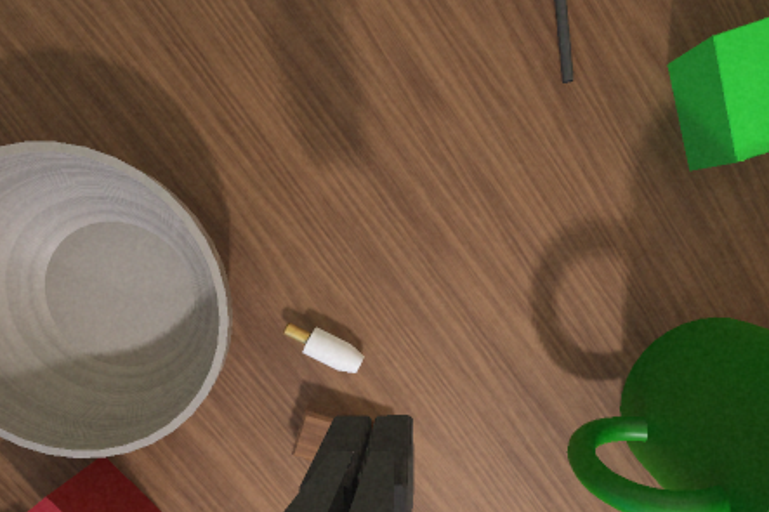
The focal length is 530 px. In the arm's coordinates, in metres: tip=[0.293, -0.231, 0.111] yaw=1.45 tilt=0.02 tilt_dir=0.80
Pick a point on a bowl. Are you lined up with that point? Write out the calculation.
Bowl: at (82, 301)
Going straight down, the gripper lands at: (394, 358)
Error right in the image ≈ -0.126 m
Error up in the image ≈ 0.027 m
Image right, in the arm's axes = (cos(yaw), sin(yaw)) = (cos(1.45), sin(1.45)) = (0.121, 0.993)
Image up, in the arm's axes = (-sin(yaw), cos(yaw)) = (-0.993, 0.121)
Move = error right × image right + error up × image up = -0.126 × (0.121, 0.993) + 0.027 × (-0.993, 0.121) = (-0.042, -0.122) m
Target = tip + move = (0.293, -0.231) + (-0.042, -0.122) = (0.251, -0.353) m
Distance to move = √((-0.042)² + (-0.122)²) = 0.129 m
Lined up (within 0.02 m)? 0.129 ≥ 0.02, so no
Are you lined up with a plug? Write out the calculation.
Plug: at (327, 347)
Going straight down, the gripper lands at: (394, 358)
Error right in the image ≈ -0.026 m
Error up in the image ≈ 0.008 m
Image right, in the arm's axes = (cos(yaw), sin(yaw)) = (cos(1.45), sin(1.45)) = (0.121, 0.993)
Image up, in the arm's axes = (-sin(yaw), cos(yaw)) = (-0.993, 0.121)
Move = error right × image right + error up × image up = -0.026 × (0.121, 0.993) + 0.008 × (-0.993, 0.121) = (-0.011, -0.025) m
Target = tip + move = (0.293, -0.231) + (-0.011, -0.025) = (0.282, -0.256) m
Distance to move = √((-0.011)² + (-0.025)²) = 0.027 m
Lined up (within 0.02 m)? 0.027 ≥ 0.02, so no
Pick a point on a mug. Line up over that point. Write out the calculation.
Mug: at (750, 453)
Going straight down, the gripper lands at: (394, 358)
Error right in the image ≈ 0.104 m
Error up in the image ≈ -0.007 m
Image right, in the arm's axes = (cos(yaw), sin(yaw)) = (cos(1.45), sin(1.45)) = (0.121, 0.993)
Image up, in the arm's axes = (-sin(yaw), cos(yaw)) = (-0.993, 0.121)
Move = error right × image right + error up × image up = 0.104 × (0.121, 0.993) + (-0.007) × (-0.993, 0.121) = (0.020, 0.102) m
Target = tip + move = (0.293, -0.231) + (0.020, 0.102) = (0.313, -0.129) m
Distance to move = √(0.020² + 0.102²) = 0.104 m
Lined up before the move (within 0.02 m)? 0.104 ≥ 0.02, so no
